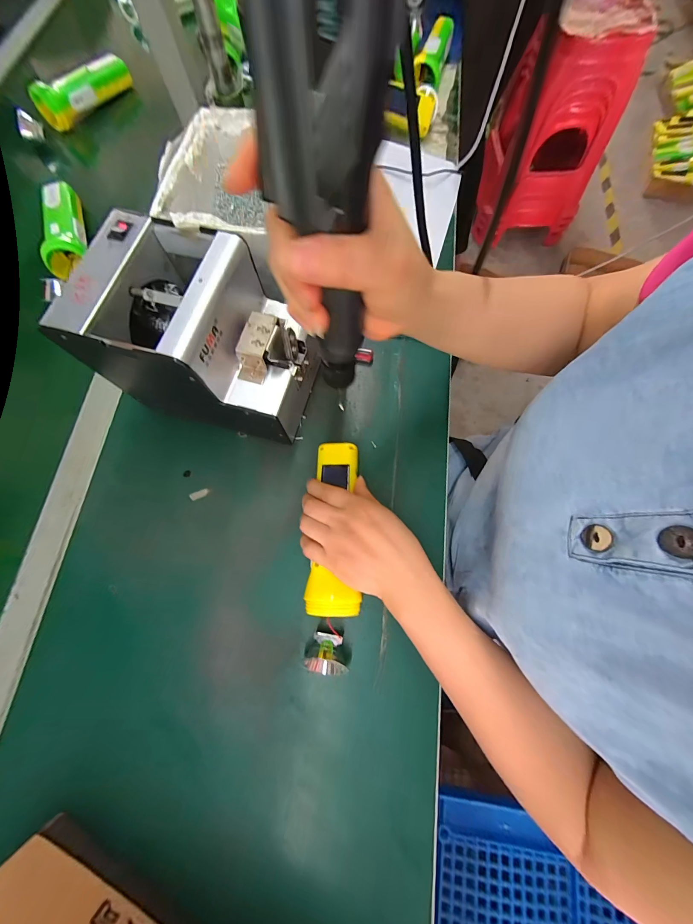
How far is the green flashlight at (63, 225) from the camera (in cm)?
43.5
